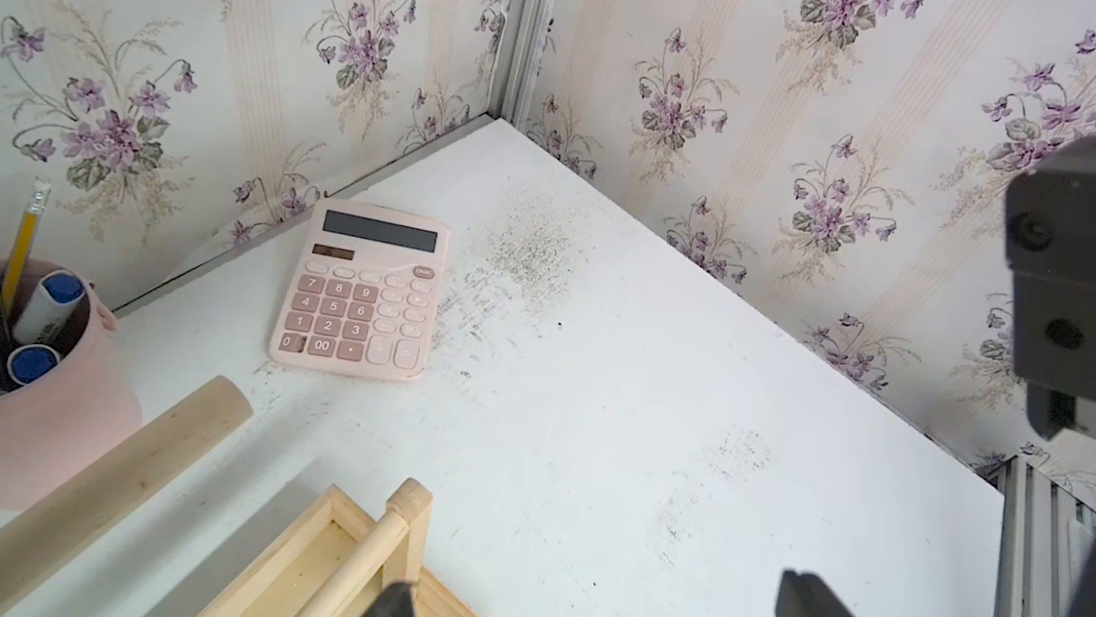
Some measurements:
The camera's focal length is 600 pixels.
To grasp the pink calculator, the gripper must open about 11.8 cm.
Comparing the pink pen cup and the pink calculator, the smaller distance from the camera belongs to the pink pen cup.
